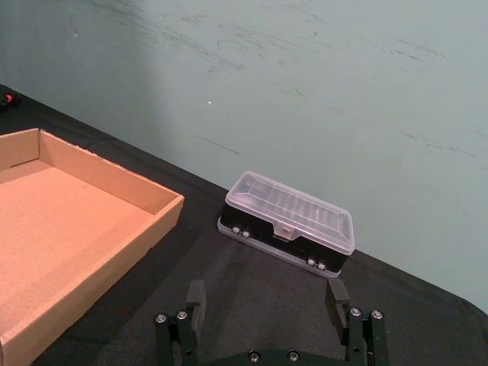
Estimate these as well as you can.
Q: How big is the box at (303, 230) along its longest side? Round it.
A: 15 centimetres.
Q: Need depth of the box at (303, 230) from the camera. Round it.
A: 33 centimetres.
